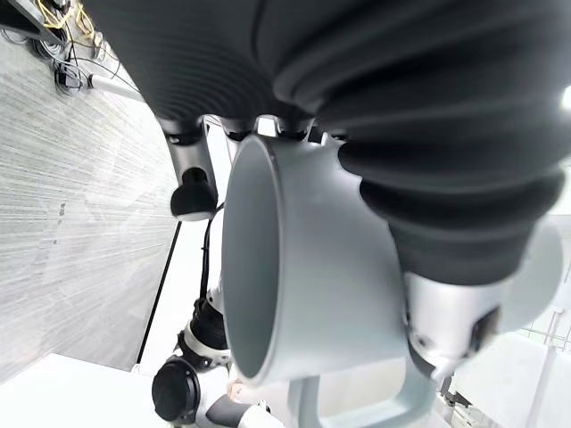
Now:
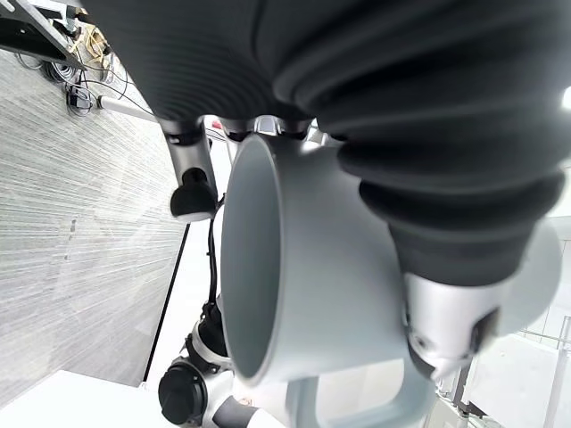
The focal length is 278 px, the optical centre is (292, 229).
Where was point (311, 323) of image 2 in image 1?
moved
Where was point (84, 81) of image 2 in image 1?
[74, 58]
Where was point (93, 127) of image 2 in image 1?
[83, 107]
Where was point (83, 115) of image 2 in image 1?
[72, 94]
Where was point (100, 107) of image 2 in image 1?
[91, 86]
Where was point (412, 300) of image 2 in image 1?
on the gripper
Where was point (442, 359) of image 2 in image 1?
on the gripper
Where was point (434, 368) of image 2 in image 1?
on the gripper
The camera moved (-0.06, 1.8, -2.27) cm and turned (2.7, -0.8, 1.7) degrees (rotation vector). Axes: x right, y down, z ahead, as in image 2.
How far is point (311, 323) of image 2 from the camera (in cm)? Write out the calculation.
Match in image 1: it moved, so can't triangulate
Depth ≈ 7.8 cm
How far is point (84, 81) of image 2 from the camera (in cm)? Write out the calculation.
Match in image 1: (74, 58)
Lens distortion: small
Without the rotation = (74, 58) rotated by (-2.7, 0.8, -1.7) degrees = (81, 83)
Shift in x = 81 - 84 = -3 px, too small to triangulate
Depth ≈ 111.4 cm
